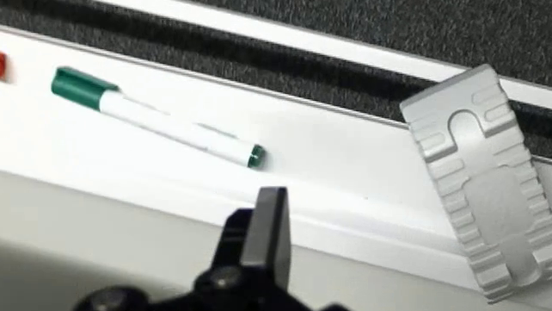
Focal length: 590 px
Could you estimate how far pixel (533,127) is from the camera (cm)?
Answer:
100.2 cm.
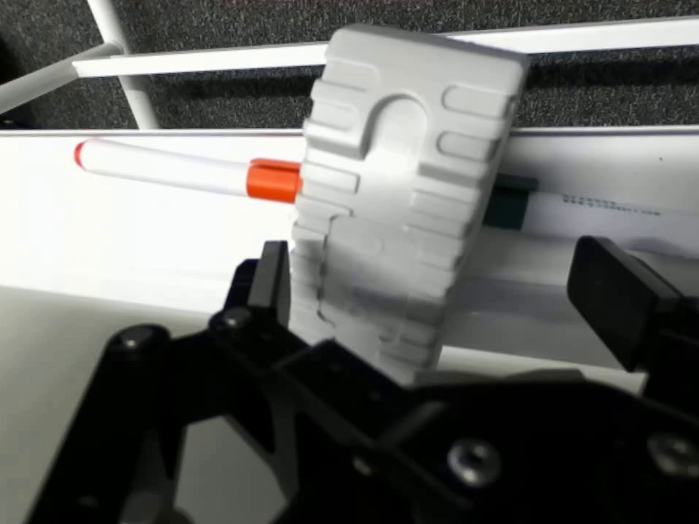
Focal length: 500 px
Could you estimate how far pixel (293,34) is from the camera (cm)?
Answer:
80.9 cm.
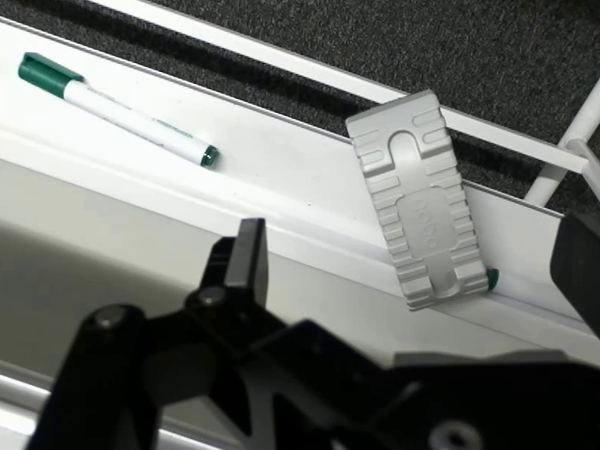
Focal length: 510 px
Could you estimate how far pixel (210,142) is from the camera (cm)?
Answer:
34.4 cm.
